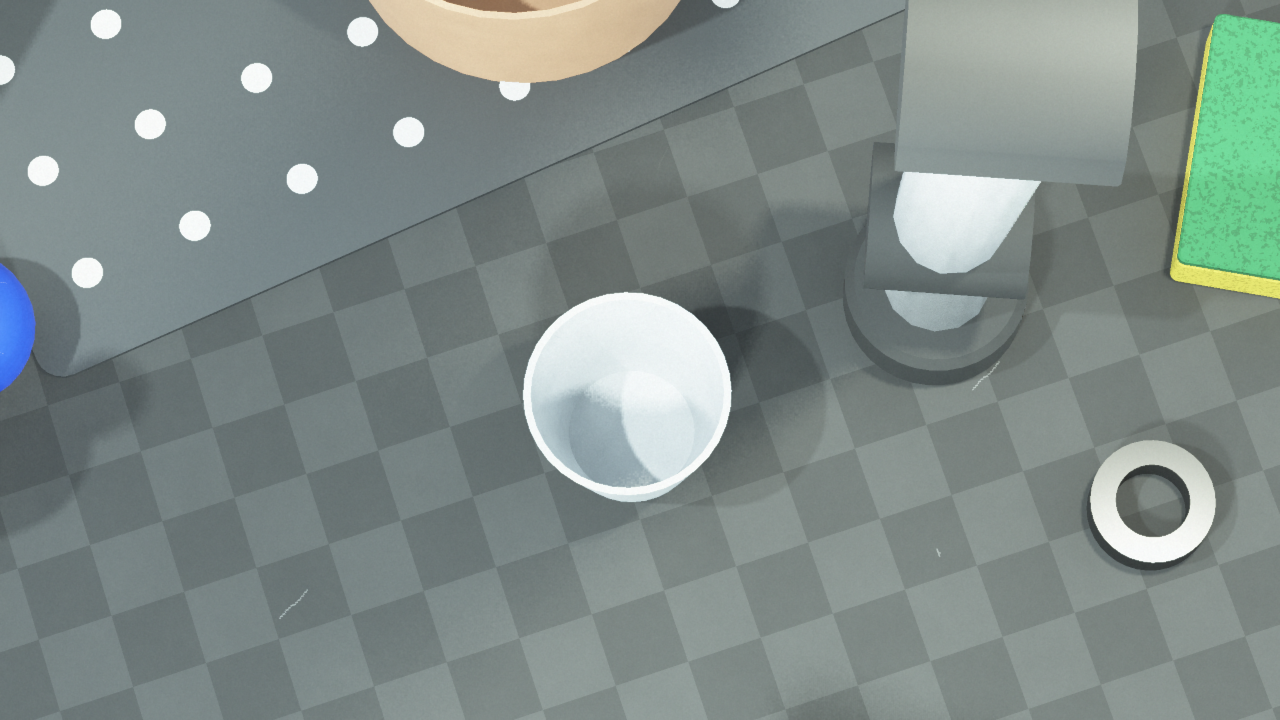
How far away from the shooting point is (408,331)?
5.627 ft

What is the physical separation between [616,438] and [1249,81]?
0.316 meters

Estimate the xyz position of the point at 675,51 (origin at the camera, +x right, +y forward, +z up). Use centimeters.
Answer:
(1.6, 174.0, 13.8)

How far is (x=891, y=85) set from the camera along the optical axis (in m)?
1.737

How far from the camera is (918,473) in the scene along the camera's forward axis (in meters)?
1.695

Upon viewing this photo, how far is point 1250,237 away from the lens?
5.516ft

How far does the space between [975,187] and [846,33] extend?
508mm

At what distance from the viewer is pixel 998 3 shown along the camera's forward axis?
1117 mm

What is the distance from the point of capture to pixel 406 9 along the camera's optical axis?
5.520 ft

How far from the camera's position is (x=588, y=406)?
170.1cm

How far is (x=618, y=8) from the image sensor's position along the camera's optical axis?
1671 millimetres

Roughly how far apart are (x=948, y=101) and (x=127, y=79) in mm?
708

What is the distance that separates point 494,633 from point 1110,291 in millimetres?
309

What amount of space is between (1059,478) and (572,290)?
22.8 cm

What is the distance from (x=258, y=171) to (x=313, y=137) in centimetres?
2.9

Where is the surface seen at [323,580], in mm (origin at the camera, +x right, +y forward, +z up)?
(-137, 1689, -95)

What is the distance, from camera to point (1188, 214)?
5.526 ft

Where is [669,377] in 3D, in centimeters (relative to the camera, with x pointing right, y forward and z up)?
(1.3, 169.7, -0.8)
